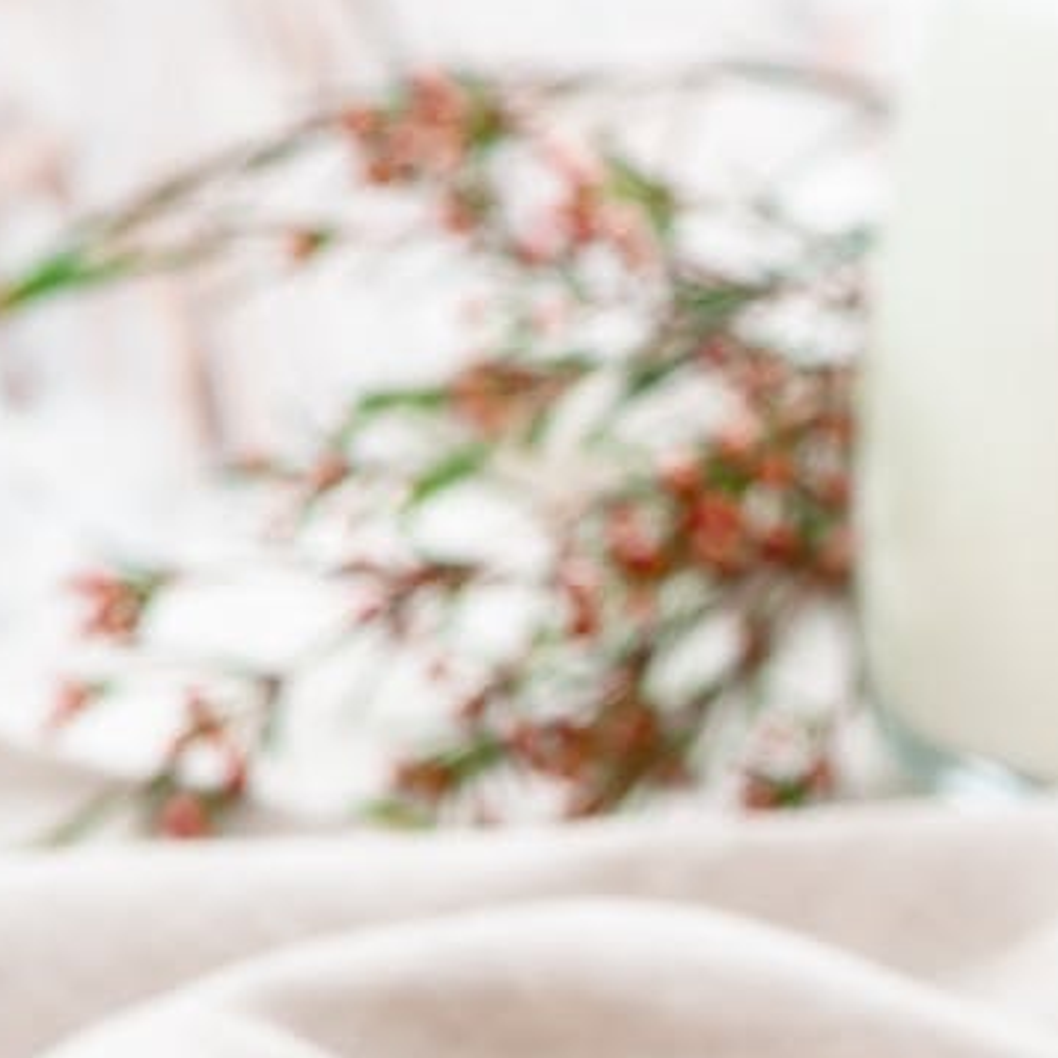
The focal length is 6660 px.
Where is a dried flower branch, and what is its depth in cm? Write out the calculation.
Position in the image: (515, 462)
Endpoints: (194, 836), (815, 81)
Span in pixels = √((815 − 194)² + (836 − 81)²) = 978 px
Real span ≈ 15.1 cm
Distance = focal length × real span / span in pixels = 6660 × 15.1 / 978 = 102.8 cm
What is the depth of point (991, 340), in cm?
97.3
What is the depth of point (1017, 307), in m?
0.97
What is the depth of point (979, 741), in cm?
99.4
